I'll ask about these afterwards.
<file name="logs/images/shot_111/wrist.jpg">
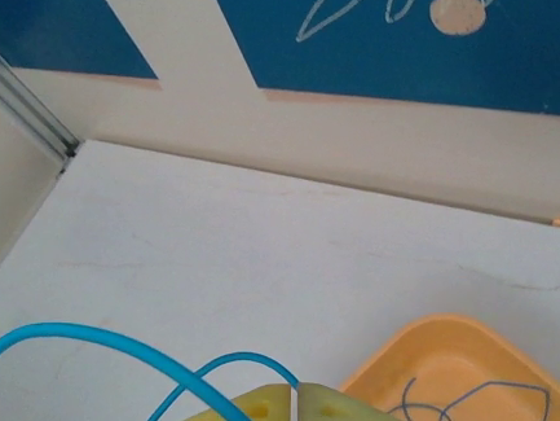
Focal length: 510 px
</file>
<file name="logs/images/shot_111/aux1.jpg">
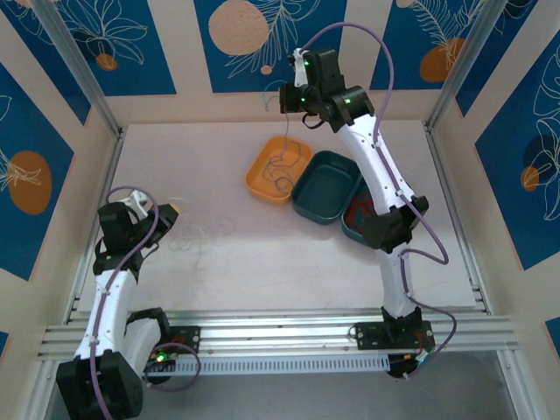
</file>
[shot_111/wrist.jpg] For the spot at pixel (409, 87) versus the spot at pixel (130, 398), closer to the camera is the spot at pixel (409, 87).
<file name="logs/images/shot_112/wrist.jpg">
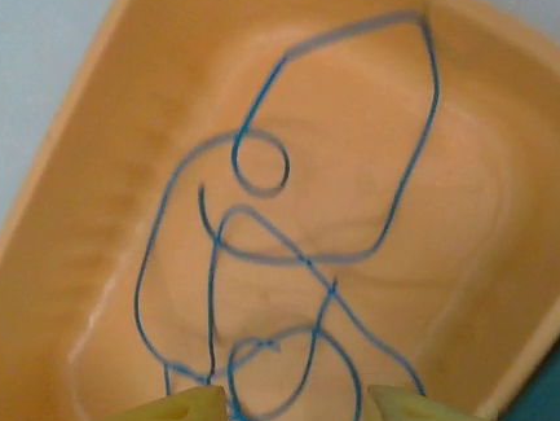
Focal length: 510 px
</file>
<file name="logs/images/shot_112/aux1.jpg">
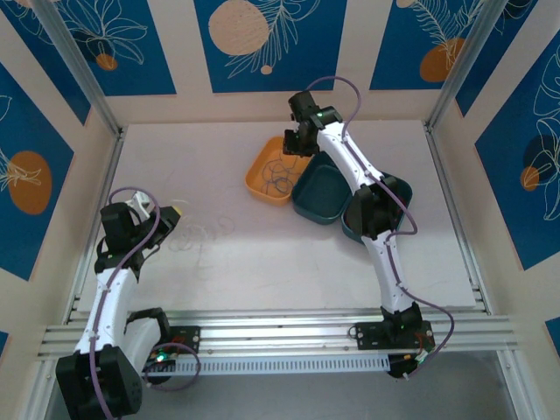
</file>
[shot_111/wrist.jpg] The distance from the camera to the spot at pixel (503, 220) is 47.3 centimetres.
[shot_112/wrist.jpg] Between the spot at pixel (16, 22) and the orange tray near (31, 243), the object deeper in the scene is the spot at pixel (16, 22).
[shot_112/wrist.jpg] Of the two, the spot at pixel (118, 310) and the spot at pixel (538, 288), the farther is the spot at pixel (118, 310).
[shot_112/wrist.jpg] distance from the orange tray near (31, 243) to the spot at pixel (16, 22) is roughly 12.8 centimetres
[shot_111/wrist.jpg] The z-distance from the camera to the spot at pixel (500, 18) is 32.3 centimetres.
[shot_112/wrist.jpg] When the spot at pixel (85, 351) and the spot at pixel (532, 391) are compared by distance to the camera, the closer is the spot at pixel (532, 391).
